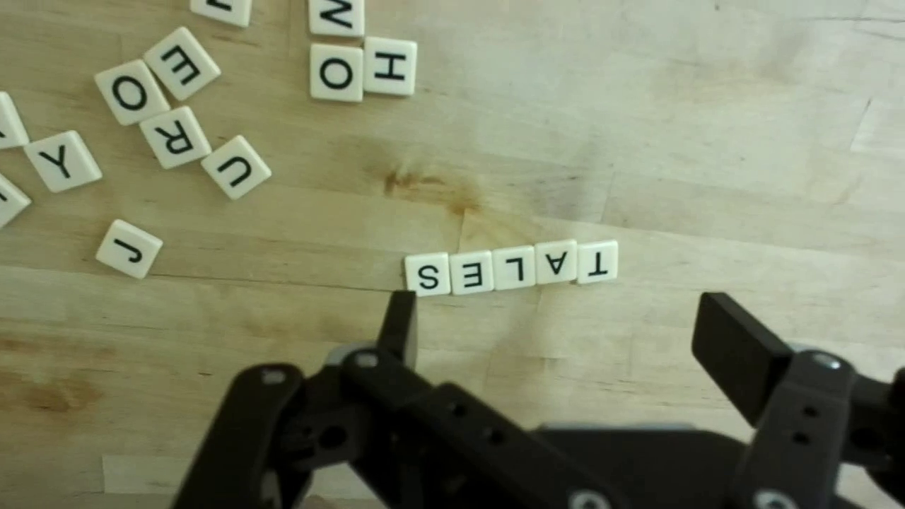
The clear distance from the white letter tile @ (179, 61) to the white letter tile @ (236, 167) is 0.8 inches.
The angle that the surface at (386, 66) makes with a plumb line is 89 deg.
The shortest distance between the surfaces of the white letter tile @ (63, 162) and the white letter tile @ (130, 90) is 0.6 inches.
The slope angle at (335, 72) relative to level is 1 deg.
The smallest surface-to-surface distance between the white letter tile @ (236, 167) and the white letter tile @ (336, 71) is 1.2 inches.
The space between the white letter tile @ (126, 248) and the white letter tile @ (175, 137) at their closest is 1.1 inches.
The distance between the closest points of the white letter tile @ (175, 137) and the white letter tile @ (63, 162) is 0.9 inches.
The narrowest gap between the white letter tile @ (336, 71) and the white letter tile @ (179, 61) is 1.2 inches.
